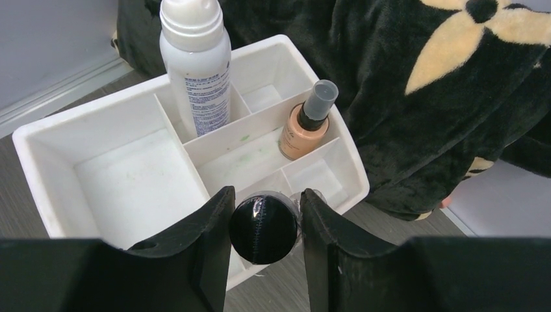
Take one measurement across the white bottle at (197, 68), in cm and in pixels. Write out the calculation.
Real size ≈ 4.0 cm
Endpoints: (165, 68), (229, 68)
Size in the image = 229 - 165 = 64 px
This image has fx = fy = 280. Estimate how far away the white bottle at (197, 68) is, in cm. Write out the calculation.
Distance from the camera = focal length · real size / size in the image = 280 · 4.0 / 64 = 17.5 cm
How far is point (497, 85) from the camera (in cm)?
24.6
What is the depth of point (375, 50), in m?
0.277
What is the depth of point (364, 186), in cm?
25.5
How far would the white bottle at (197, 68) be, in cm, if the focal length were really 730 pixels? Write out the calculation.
Distance from the camera = focal length · real size / size in the image = 730 · 4.0 / 64 = 45.6 cm
